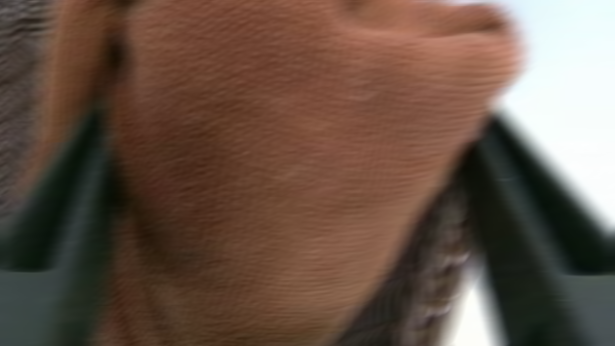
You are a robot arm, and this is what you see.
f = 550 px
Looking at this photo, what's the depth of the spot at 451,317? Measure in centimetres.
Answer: 19.5
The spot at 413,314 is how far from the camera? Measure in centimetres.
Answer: 19.3
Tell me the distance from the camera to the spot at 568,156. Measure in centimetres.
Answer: 27.6
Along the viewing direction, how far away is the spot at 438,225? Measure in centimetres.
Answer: 22.2
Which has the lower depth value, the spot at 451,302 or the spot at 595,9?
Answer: spot at 451,302
